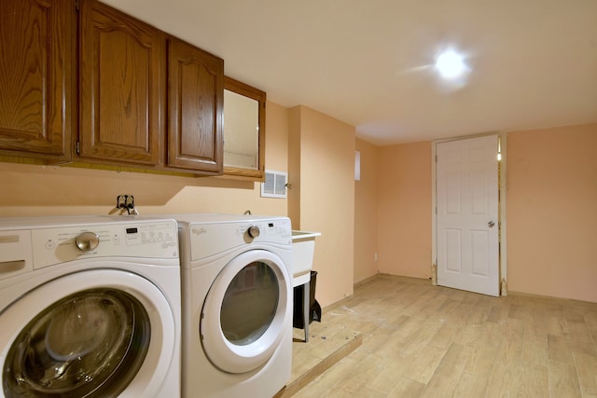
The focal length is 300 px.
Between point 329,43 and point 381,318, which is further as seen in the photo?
point 381,318

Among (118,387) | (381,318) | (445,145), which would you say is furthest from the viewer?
(445,145)

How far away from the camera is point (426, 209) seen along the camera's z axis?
428 cm

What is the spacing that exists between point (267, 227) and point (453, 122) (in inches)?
112

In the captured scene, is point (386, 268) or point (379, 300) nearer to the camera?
point (379, 300)

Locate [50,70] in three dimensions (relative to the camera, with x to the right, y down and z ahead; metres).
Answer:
(-1.05, -0.54, 1.25)

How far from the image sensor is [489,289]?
3.70 m

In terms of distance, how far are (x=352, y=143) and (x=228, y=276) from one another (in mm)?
2579

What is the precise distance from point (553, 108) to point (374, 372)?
116 inches

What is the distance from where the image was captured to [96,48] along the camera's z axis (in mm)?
1388

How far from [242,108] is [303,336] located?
73.1 inches

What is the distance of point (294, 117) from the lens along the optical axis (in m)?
2.84

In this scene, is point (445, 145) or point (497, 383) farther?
point (445, 145)

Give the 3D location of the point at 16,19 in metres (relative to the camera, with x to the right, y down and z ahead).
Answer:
(-1.12, -0.71, 1.17)

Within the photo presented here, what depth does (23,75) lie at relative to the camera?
119 centimetres

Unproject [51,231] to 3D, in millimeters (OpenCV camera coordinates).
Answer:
(-730, 97, 873)

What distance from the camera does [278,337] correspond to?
1.56 m

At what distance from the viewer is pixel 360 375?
6.42 feet

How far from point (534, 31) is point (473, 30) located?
1.10 ft

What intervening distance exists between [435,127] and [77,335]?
3.76 metres

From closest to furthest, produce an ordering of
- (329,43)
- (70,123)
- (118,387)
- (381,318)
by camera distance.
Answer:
(118,387) < (70,123) < (329,43) < (381,318)

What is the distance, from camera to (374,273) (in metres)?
4.54

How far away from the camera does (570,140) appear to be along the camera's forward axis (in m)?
3.41
